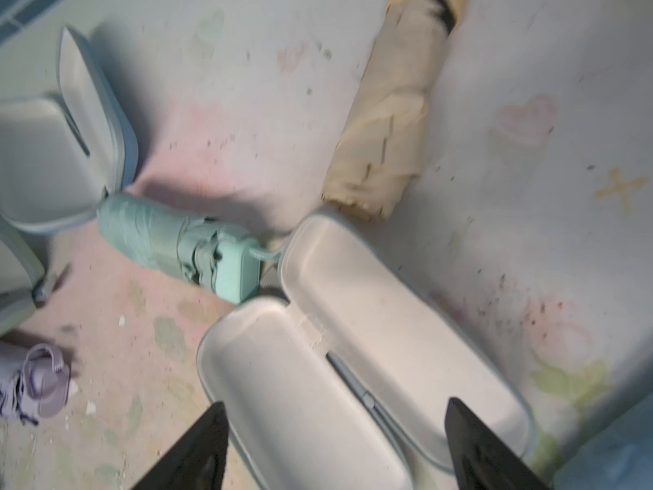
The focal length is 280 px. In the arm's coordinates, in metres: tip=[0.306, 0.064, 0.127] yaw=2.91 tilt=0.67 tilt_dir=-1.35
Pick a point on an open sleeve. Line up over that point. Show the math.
Open sleeve: at (358, 339)
Where the gripper would land: (382, 348)
Gap right in the picture ≈ -0.017 m
Gap up in the picture ≈ 0.004 m
Picture right, in the arm's axes = (cos(yaw), sin(yaw)) = (cos(2.91), sin(2.91)) = (-0.973, 0.230)
Picture up, in the arm's axes = (-sin(yaw), cos(yaw)) = (-0.230, -0.973)
Move = gap right · picture right + gap up · picture up = -0.017 · (-0.973, 0.230) + 0.004 · (-0.230, -0.973) = (0.016, -0.008) m
New position = tip + move = (0.306, 0.064) + (0.016, -0.008) = (0.322, 0.056) m
Length of the move = √(0.016² + (-0.008)²) = 0.018 m
Lined up already (within 0.02 m)? 0.018 < 0.02, so yes
